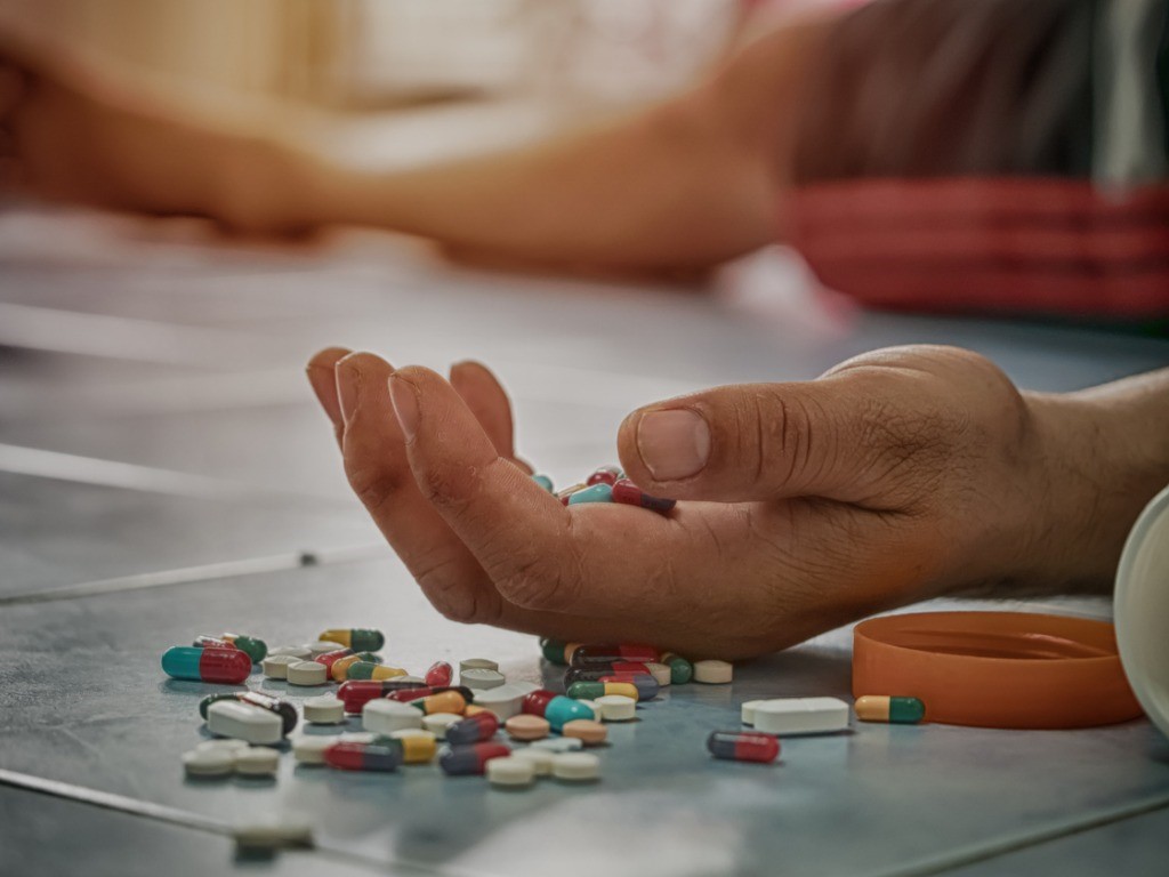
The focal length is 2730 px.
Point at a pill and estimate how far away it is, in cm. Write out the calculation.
Pixel: (801, 716)
Edge pixels: (756, 717), (847, 714)
Span in the image = √((847 - 756)² + (717 - 714)²) = 91 px
Physical span ≈ 1.7 cm
Depth = focal length × physical span / span in the image = 2730 × 1.7 / 91 = 51.0 cm
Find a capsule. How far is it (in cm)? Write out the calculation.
Pixel: (255, 701)
Edge pixels: (204, 697), (295, 713)
Span in the image = √((295 - 204)² + (713 - 697)²) = 92 px
Physical span ≈ 1.7 cm
Depth = focal length × physical span / span in the image = 2730 × 1.7 / 92 = 50.4 cm
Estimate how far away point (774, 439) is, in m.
0.507
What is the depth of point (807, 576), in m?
0.534
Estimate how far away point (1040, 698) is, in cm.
51.3
